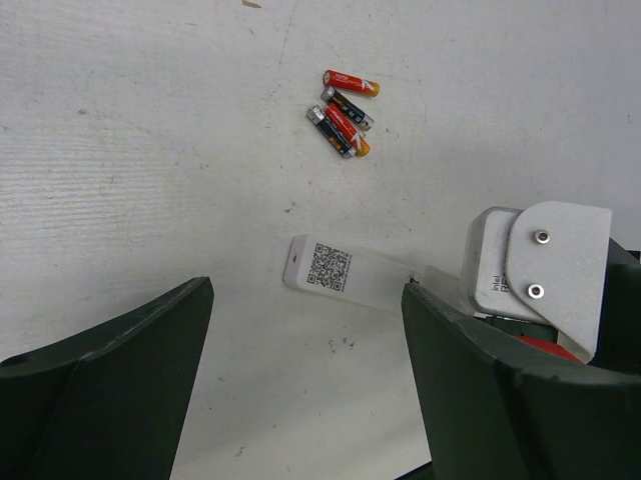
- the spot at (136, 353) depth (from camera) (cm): 9.0
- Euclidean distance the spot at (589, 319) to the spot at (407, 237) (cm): 18.2
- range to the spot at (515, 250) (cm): 14.1
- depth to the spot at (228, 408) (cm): 23.8
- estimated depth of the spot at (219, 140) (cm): 23.5
